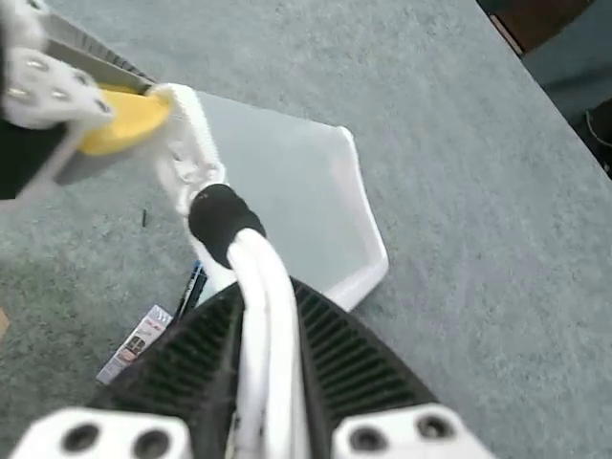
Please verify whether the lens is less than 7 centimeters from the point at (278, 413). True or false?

False

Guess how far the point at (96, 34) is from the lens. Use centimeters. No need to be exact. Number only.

34

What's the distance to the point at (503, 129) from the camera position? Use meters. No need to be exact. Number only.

0.42

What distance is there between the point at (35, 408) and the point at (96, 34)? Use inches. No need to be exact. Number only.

11

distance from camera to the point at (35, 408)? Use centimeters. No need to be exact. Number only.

28

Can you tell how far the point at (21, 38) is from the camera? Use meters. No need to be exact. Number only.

0.13

